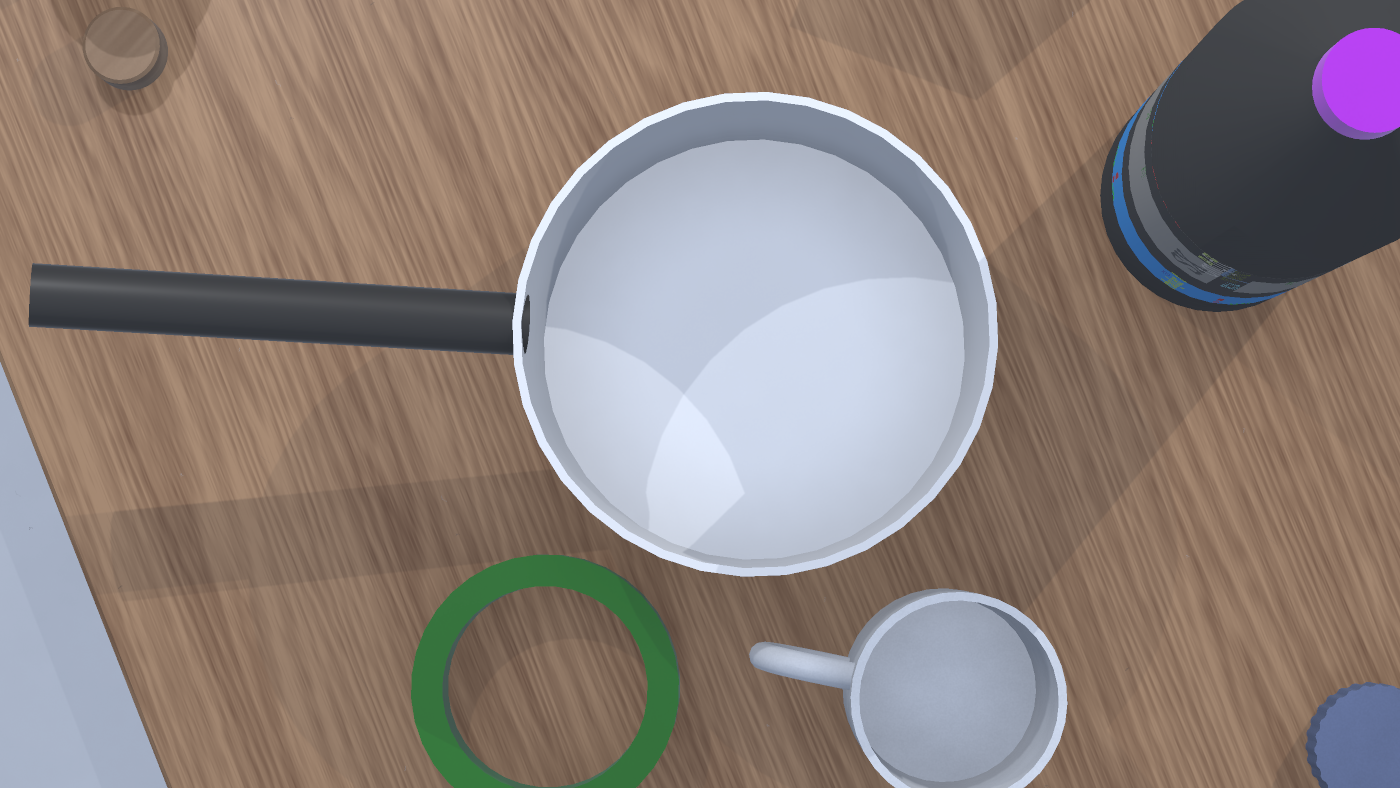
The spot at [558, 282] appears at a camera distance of 124 cm.
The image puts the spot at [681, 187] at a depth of 124 cm.
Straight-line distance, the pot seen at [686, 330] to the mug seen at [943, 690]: 17 cm.
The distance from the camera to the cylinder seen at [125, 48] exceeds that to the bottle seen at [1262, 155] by 25 cm.
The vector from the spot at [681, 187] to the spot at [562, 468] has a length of 15 cm.
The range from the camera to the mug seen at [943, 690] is 123 cm.
